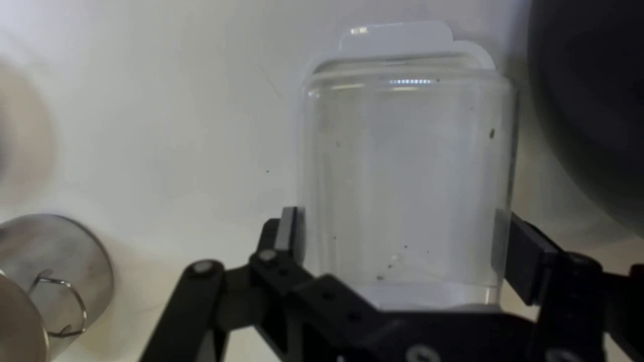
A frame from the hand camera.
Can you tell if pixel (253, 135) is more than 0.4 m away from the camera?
No.

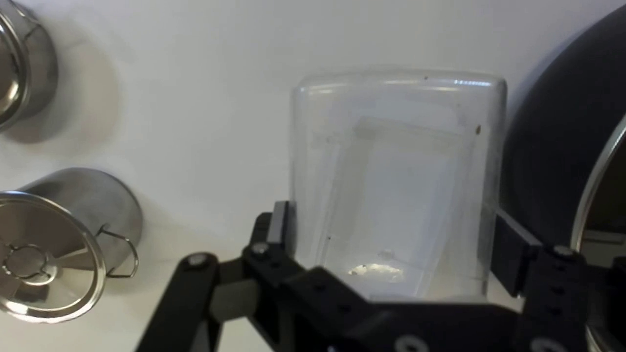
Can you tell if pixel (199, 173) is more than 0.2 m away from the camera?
Yes.

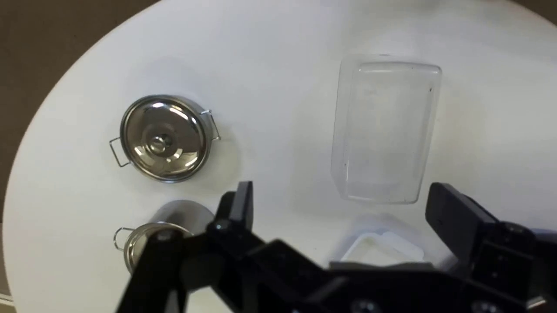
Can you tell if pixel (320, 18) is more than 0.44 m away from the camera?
No.

